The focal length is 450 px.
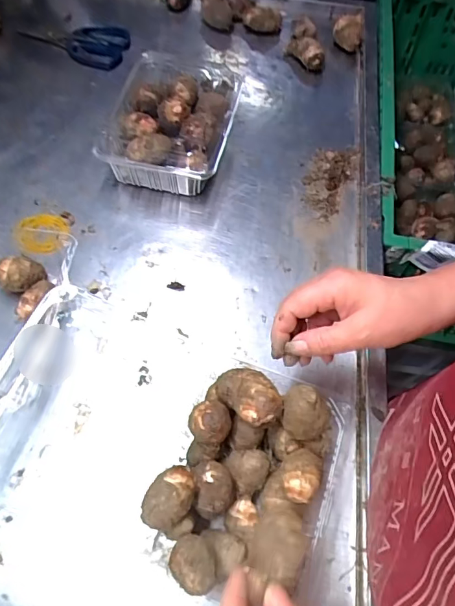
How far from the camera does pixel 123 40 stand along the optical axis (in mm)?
608

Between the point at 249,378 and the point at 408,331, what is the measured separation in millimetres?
120

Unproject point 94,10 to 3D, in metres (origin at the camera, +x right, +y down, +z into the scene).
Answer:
(-0.203, -0.445, 0.681)

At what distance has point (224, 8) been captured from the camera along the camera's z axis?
0.62 meters

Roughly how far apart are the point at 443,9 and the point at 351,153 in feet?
1.36

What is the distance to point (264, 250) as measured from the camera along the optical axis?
0.48 m

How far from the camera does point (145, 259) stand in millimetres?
471

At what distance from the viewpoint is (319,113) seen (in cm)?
57.0

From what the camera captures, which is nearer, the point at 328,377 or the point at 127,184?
the point at 328,377

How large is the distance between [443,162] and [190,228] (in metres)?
0.49

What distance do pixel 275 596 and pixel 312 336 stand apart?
0.535ft

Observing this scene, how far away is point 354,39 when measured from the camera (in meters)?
0.62

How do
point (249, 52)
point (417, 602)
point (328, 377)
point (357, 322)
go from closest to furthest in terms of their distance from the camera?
1. point (417, 602)
2. point (357, 322)
3. point (328, 377)
4. point (249, 52)

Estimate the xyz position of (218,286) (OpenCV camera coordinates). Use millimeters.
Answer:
(-10, -17, 462)

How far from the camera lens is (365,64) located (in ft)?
1.97

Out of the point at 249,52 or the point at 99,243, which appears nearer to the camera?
the point at 99,243

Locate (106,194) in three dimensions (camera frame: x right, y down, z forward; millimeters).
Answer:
(-136, -122, 503)

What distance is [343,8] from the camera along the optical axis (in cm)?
64.5

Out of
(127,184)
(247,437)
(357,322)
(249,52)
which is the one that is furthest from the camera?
(249,52)

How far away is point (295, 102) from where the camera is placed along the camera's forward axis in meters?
0.58

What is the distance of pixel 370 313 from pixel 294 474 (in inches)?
5.04

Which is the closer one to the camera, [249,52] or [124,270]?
[124,270]

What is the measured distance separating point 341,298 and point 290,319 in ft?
0.13
